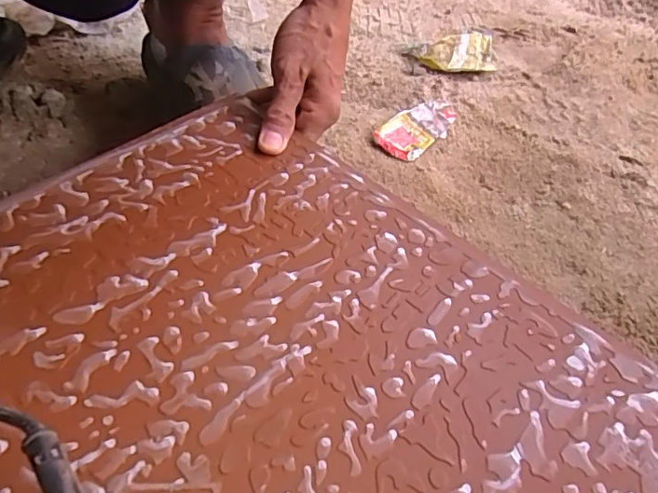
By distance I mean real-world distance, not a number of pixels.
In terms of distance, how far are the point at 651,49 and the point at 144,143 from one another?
750 mm

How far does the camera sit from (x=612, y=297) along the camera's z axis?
1.412 feet

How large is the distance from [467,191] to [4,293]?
0.390 metres

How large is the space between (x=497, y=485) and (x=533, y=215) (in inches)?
11.81

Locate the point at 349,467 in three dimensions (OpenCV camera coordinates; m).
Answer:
(0.011, 0.108, 0.267)

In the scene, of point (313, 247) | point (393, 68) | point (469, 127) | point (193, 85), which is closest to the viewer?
point (313, 247)

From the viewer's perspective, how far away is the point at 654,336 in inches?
15.87

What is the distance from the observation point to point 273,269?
345mm

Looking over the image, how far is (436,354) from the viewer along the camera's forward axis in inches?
12.18

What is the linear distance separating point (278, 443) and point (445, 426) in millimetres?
87

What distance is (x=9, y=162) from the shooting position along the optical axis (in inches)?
21.65

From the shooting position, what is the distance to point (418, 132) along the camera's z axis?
56.6 centimetres

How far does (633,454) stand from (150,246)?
1.007 feet

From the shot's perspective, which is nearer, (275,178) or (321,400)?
(321,400)

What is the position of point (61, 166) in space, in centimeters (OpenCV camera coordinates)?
(-26.9, -8.2, 55.1)

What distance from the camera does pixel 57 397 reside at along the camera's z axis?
28.6cm

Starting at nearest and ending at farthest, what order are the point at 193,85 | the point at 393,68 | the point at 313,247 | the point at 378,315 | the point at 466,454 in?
the point at 466,454 < the point at 378,315 < the point at 313,247 < the point at 193,85 < the point at 393,68

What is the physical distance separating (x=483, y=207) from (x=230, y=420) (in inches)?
12.87

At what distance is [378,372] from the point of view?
0.301m

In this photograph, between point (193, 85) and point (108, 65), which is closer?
point (193, 85)

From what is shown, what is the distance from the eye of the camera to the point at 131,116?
2.009 feet

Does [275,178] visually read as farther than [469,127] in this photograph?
No

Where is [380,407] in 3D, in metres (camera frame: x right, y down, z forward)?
(0.028, 0.086, 0.288)
